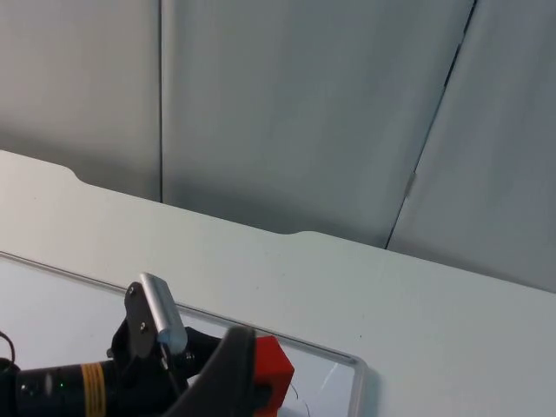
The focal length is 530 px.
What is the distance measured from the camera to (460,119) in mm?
720

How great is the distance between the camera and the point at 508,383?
2.228ft

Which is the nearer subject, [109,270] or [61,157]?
[109,270]

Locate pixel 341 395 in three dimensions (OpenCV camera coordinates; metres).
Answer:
(0.075, 0.200, 0.618)

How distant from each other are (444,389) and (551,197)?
0.313 metres

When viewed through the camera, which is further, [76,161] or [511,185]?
[76,161]

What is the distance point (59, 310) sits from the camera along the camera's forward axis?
2.149 ft

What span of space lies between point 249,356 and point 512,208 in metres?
0.759

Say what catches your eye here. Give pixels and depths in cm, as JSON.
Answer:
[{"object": "grey partition wall", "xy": [305, 113], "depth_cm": 77.4}, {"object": "red cube", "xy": [274, 370], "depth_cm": 49.7}]

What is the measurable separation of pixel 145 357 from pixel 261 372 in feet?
0.386

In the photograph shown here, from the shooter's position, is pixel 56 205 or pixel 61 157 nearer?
pixel 56 205

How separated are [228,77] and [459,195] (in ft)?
1.248

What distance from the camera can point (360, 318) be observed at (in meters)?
0.728

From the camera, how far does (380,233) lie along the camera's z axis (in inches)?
34.10

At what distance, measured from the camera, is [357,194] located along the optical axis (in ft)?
2.735

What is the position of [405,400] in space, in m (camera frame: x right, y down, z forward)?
(0.152, 0.211, 0.634)

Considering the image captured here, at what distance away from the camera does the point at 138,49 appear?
78.6cm

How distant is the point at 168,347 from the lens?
41.6 cm
